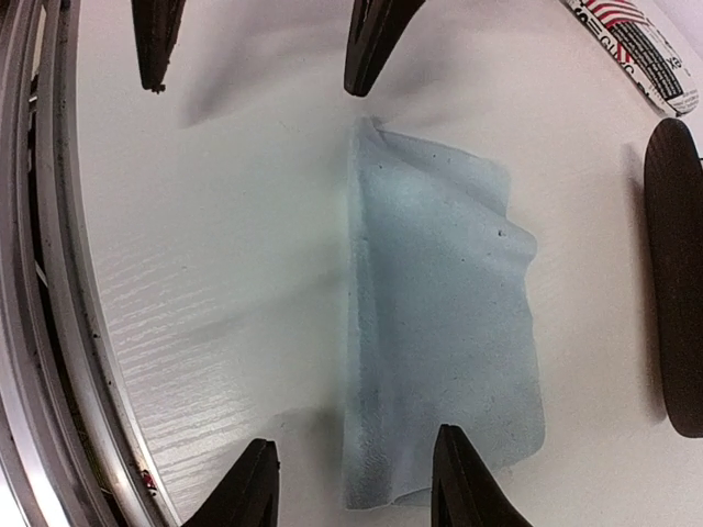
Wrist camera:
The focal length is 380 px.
Operator: Estimate the true distance between the cloth at (439, 318) and the surface at (41, 256).
Robot: 15.6 centimeters
Operator: Depth of the surface at (430, 103) from the viewer?
Robot: 15.8 centimeters
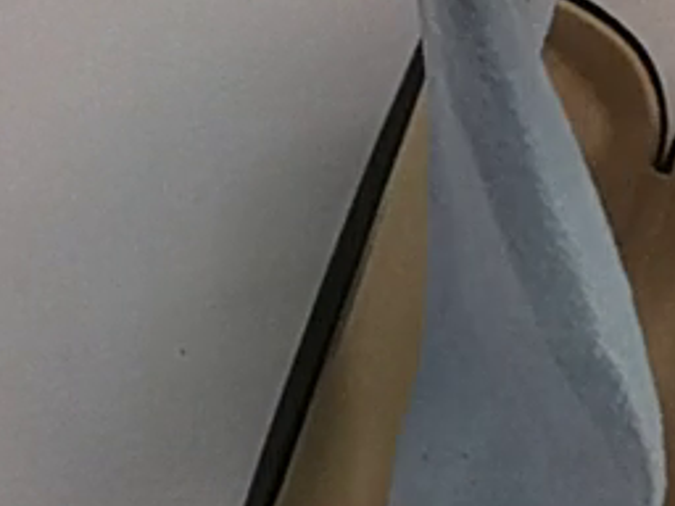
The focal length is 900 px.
Operator: Estimate the true distance between the pale blue cloth at (520, 357) and the surface at (562, 467).
Robot: 1.3 centimeters
Operator: Depth of the pale blue cloth at (520, 357) from the viewer?
Robot: 10.0 centimeters
